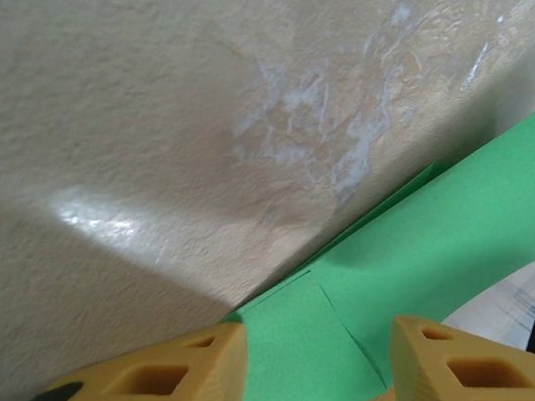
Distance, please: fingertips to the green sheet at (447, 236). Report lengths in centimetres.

5.1 centimetres.

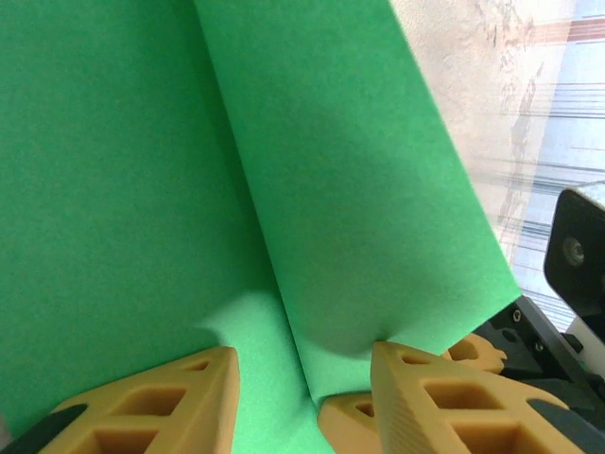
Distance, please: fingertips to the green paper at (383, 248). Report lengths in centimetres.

3.5 centimetres.

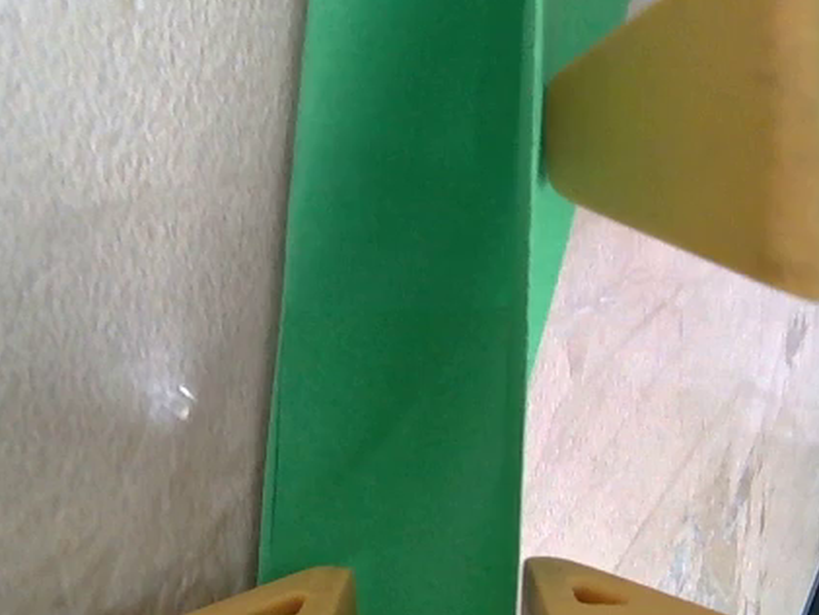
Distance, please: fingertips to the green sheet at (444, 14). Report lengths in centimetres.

7.4 centimetres.

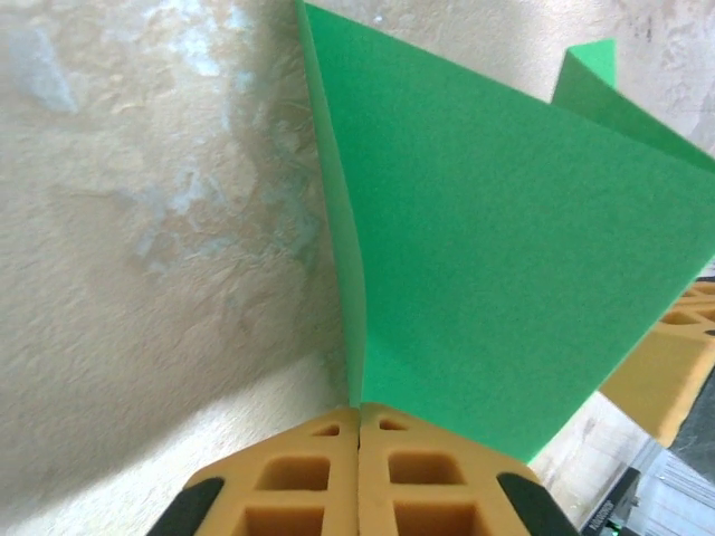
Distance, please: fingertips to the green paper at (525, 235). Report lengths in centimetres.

5.3 centimetres.

